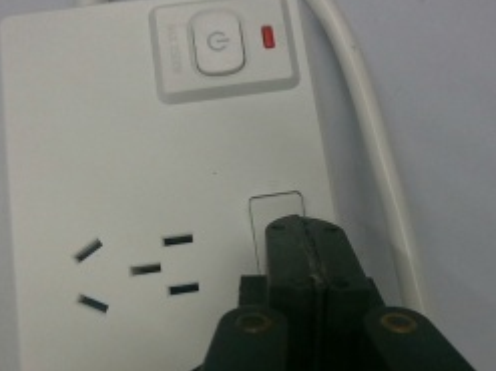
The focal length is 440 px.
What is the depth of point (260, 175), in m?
0.114
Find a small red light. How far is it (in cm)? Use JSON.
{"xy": [268, 33], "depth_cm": 11.8}
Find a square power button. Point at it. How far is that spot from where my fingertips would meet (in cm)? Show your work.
Where the fingertips would meet: at (296, 253), depth ≈ 11.2 cm
Square power button: at (223, 39), depth ≈ 11.7 cm
Forward = object depth - fingertip depth = 11.7 - 11.2 = 0.5 cm
Right of the fingertips ≈ -1.9 cm
Down from the fingertips ≈ -5.7 cm
Total distance = sqrt(forward^2 + right^2 + down^2) = sqrt(0.5^2 + (-1.9)^2 + (-5.7)^2) = 6.0 cm
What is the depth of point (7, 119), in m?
0.117
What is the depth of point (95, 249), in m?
0.112
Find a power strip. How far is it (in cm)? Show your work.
Pixel: (163, 139)
Edges: (12, 230), (332, 204)
Span in pixels = sqrt((332 - 12)^2 + (230 - 204)^2) = 321 px
Real span ≈ 8.3 cm
Distance = focal length * real span / span in pixels = 440 * 8.3 / 321 = 11.4 cm
